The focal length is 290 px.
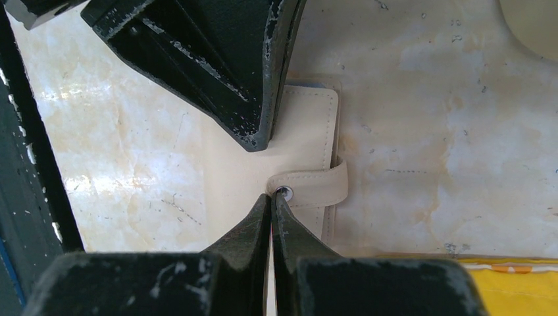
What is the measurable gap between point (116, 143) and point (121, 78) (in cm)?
4.4

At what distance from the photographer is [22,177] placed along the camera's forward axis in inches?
8.53

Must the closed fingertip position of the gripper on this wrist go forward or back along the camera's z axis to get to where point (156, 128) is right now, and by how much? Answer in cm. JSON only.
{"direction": "forward", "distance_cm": 3.4}

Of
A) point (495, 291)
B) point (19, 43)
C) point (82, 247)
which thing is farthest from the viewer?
point (82, 247)

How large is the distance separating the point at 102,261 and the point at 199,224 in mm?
170

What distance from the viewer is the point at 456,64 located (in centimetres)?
13.8

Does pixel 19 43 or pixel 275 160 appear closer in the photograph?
pixel 275 160

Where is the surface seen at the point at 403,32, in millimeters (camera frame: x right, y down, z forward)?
(61, -63, 139)

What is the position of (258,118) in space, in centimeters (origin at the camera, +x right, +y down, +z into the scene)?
(-0.9, -1.8, 12.2)

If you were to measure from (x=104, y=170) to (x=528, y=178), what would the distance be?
258 millimetres

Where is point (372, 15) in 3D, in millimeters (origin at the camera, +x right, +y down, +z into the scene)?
(46, -71, 140)

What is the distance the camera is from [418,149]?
15.2 cm

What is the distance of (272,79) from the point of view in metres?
0.10

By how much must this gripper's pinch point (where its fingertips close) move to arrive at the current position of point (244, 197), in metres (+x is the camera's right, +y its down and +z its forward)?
(-0.017, 0.001, 0.019)

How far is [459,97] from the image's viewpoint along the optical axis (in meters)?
0.14

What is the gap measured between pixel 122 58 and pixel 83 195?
156 millimetres

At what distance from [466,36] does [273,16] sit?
10.7 cm

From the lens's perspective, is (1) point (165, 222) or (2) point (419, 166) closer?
(2) point (419, 166)

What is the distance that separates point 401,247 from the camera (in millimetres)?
169

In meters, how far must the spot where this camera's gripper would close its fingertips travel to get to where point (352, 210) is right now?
0.05

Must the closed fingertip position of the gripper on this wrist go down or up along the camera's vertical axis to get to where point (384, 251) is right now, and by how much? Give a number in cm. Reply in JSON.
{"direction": "down", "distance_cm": 3.5}

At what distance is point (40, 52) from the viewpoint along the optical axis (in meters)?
0.19

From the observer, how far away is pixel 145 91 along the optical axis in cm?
17.8

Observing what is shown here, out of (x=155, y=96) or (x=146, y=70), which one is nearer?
(x=146, y=70)

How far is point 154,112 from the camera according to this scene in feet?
0.59

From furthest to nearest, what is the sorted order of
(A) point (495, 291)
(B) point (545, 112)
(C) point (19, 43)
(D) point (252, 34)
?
(C) point (19, 43) > (A) point (495, 291) > (B) point (545, 112) > (D) point (252, 34)

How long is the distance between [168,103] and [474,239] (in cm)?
19.7
